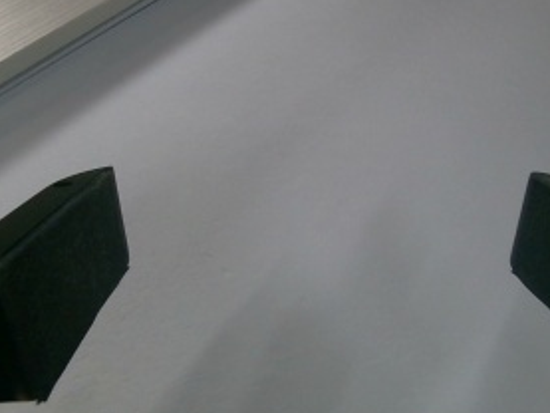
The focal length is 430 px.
- Report the depth value at the point at <344, 249>.
(A) 10.2 cm
(B) 15.5 cm
- (B) 15.5 cm
- I'm wondering how far the point at <159, 90> is from the point at <280, 28>.
(A) 7.3 cm
(B) 13.9 cm
- (A) 7.3 cm
- Estimate the distance from the camera to the point at <280, 28>.
(A) 6.9 cm
(B) 10.3 cm
(C) 22.6 cm
(D) 15.2 cm
- (C) 22.6 cm
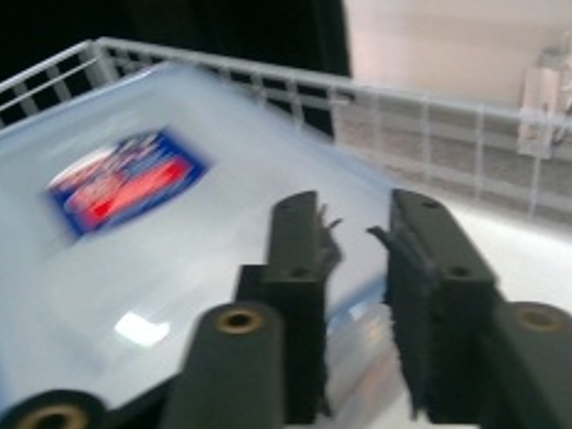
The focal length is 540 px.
- Report the depth value at the point at <212, 322>.
(A) 10.9 cm
(B) 2.8 cm
(C) 7.0 cm
(D) 4.5 cm
- (C) 7.0 cm
- I'm wondering how far the point at <305, 400> is from the point at <425, 8>.
(A) 175.3 cm
(B) 93.8 cm
- (A) 175.3 cm
- Estimate the distance from the camera to the point at <443, 239>.
(A) 5.1 cm
(B) 8.7 cm
- (B) 8.7 cm
